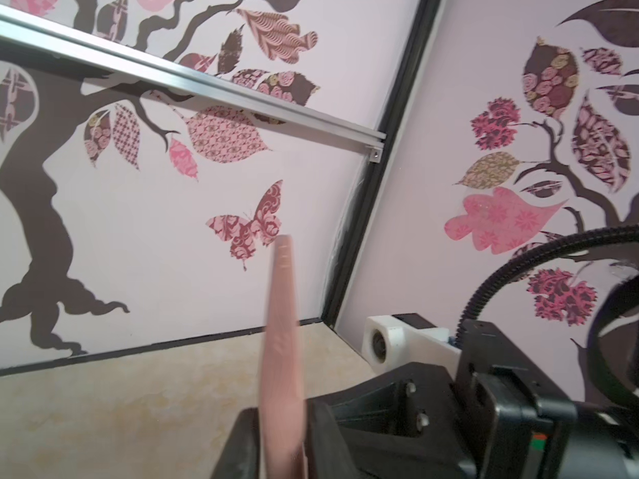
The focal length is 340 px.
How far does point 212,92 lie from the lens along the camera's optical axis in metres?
0.495

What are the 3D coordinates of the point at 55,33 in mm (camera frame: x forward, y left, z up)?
(349, 299, 218)

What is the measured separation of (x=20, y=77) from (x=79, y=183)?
137 millimetres

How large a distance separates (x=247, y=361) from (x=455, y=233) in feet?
1.495

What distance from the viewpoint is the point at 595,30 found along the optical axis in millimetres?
565

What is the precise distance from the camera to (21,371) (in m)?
0.453

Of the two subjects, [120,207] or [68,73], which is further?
[120,207]

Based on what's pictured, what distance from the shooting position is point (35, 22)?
13.21 inches

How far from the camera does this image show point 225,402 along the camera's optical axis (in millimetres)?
516

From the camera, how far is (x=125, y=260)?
1.751ft

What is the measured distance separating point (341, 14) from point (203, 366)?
2.082 feet

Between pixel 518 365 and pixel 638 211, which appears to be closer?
pixel 518 365

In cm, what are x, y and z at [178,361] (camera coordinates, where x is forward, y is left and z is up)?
(56.0, 24.0, -19.2)

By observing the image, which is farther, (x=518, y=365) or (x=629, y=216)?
(x=629, y=216)

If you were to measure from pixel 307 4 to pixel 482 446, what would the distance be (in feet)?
2.074

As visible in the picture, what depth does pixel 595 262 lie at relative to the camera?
55.8cm

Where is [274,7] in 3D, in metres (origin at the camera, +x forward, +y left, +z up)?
(0.543, 0.075, 0.351)

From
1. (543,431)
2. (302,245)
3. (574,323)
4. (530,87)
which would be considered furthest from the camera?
(302,245)

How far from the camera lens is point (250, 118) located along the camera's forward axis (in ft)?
1.949

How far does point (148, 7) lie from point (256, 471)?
53.4cm

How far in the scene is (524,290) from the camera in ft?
2.033

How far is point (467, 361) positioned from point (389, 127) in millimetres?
687

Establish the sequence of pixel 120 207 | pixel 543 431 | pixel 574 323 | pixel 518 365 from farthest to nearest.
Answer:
1. pixel 574 323
2. pixel 120 207
3. pixel 518 365
4. pixel 543 431
